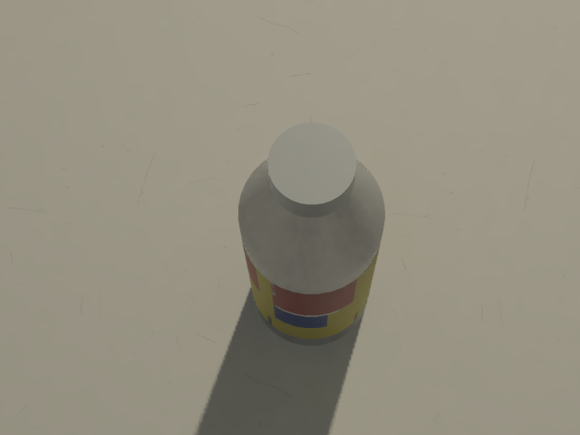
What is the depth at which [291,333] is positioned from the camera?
451mm

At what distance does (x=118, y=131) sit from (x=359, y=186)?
0.20 m

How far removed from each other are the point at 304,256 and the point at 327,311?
0.06m

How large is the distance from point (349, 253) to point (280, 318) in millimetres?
85

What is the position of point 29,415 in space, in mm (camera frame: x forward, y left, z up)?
(462, 123, -94)

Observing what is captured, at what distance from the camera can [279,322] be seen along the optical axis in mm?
441

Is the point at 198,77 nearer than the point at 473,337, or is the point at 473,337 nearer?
the point at 473,337

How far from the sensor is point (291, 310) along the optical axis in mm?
409

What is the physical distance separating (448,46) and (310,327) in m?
0.18

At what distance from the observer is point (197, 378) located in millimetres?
466

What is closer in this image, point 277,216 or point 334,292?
point 277,216

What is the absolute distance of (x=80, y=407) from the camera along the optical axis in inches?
18.21

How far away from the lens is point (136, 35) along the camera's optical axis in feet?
1.74

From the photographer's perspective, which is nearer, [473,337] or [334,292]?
[334,292]

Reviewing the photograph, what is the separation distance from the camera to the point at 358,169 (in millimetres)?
363

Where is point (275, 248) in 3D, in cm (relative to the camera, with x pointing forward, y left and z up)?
(35.7, 0.5, -1.1)

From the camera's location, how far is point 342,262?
0.36 metres
